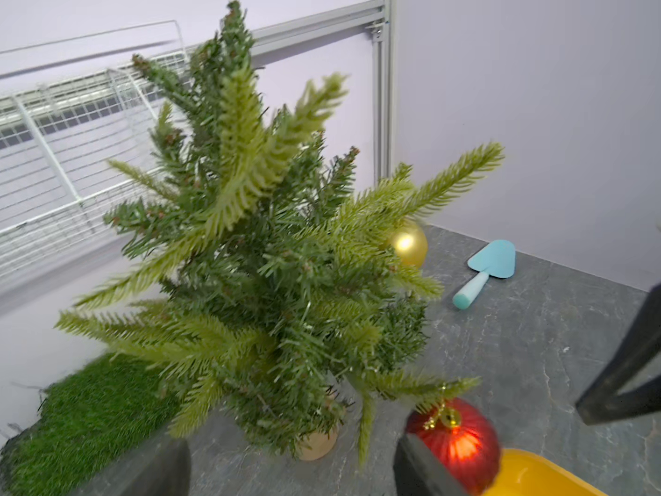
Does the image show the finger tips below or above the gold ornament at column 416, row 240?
below
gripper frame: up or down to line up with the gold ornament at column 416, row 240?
down
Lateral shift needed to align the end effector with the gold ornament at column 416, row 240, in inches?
5.1 in to the right
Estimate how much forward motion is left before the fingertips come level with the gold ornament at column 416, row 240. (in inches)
9.1 in
